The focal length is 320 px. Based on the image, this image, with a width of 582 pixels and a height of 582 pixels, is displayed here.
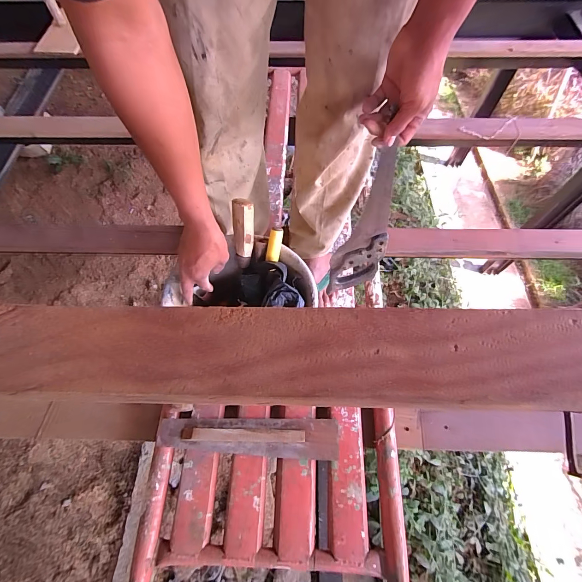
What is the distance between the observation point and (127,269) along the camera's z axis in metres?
2.040

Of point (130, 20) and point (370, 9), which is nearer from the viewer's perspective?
point (130, 20)

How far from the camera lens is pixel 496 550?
5.221 feet

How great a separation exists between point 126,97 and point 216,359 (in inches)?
12.92

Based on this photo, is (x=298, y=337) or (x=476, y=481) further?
(x=476, y=481)

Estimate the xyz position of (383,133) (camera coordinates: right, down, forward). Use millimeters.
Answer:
(133, -225, 454)

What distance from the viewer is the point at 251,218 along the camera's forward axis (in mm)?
601

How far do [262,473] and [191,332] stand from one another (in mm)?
615

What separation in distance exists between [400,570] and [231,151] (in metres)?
0.814

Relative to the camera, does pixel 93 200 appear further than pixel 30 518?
Yes

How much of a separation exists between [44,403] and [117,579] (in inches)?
45.30

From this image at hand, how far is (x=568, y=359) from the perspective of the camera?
5.19 inches

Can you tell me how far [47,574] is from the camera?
1.382 metres

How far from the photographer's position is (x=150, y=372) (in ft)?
0.456

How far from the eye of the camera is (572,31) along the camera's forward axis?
5.660ft

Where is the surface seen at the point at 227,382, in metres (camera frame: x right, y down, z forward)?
(-0.027, 0.039, 0.136)

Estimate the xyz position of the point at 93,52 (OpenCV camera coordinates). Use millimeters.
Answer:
(-183, -221, 293)

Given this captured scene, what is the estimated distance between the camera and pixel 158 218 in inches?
88.65

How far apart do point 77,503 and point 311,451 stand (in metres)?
1.495

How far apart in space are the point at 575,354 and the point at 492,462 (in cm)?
225.6

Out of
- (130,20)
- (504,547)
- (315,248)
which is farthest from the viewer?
(504,547)

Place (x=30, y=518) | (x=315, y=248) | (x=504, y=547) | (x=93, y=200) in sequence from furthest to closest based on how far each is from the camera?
(x=93, y=200) → (x=504, y=547) → (x=30, y=518) → (x=315, y=248)

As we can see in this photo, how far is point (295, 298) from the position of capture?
0.577m
